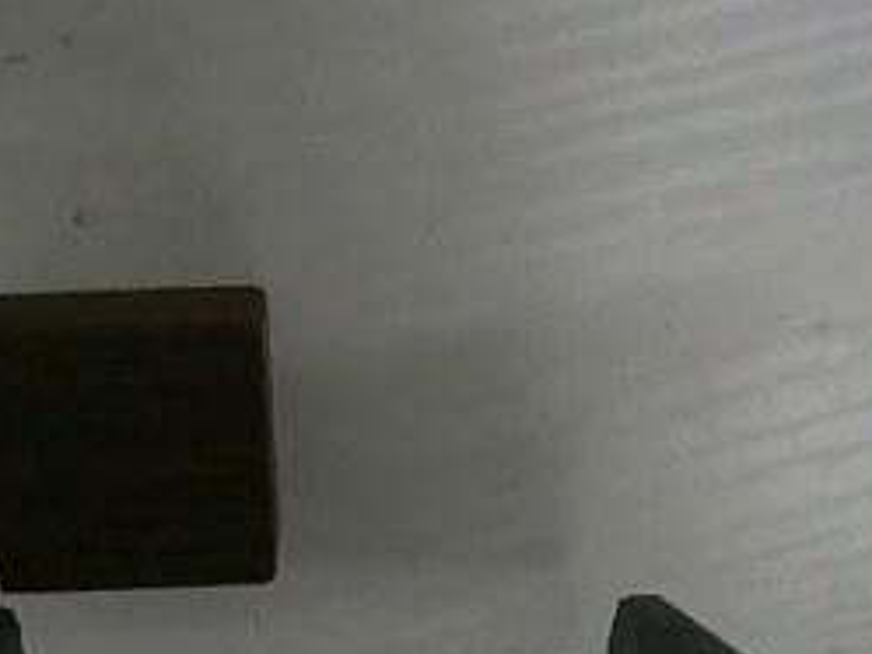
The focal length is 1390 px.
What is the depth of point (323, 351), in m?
0.153
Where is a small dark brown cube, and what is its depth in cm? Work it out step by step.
Location: (124, 442)
Edges: (115, 293), (127, 590)
Span in the image = √((127 − 115)² + (590 − 293)²) = 297 px
Actual span ≈ 3.1 cm
Depth = focal length × actual span / span in the image = 1390 × 3.1 / 297 = 14.5 cm
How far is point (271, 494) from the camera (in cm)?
14.6
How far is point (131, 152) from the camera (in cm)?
14.3
